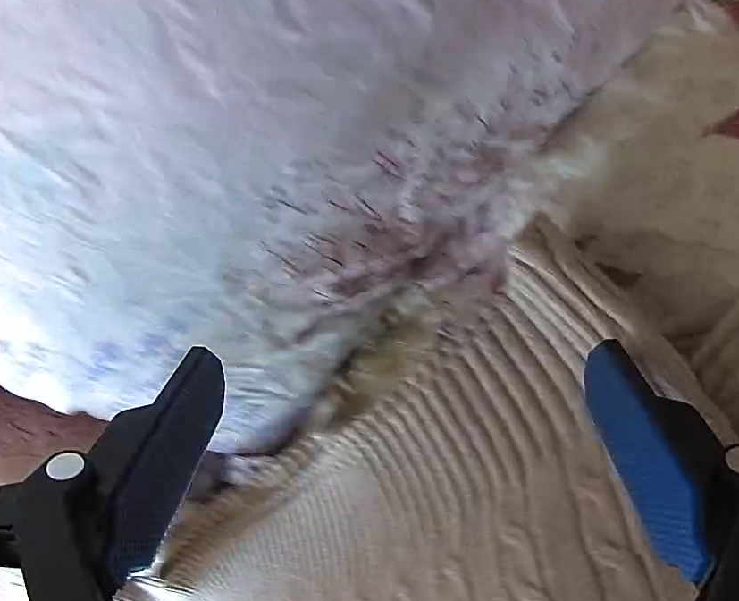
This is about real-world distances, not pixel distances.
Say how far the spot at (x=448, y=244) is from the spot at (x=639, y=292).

Approx. 0.082 m

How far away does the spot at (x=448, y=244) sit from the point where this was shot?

Approx. 0.207 m

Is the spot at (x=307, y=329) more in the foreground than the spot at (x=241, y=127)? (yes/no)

No

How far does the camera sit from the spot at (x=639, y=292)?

Approx. 0.143 m

